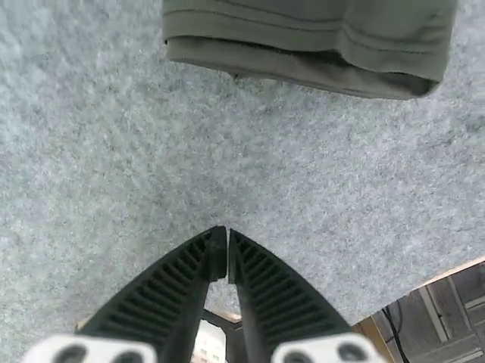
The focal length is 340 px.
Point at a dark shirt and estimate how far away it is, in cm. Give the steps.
Pixel: (304, 30)
Endpoints: (168, 49), (449, 49)
Apparent span = 449 - 168 = 281 px
Physical span ≈ 13.8 cm
Depth = focal length * physical span / apparent span = 340 * 13.8 / 281 = 16.7 cm
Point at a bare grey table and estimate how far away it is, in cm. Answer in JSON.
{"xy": [114, 152], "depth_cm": 22.5}
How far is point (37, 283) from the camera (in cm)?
26.0
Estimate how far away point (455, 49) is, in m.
0.203
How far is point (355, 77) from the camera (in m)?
0.178
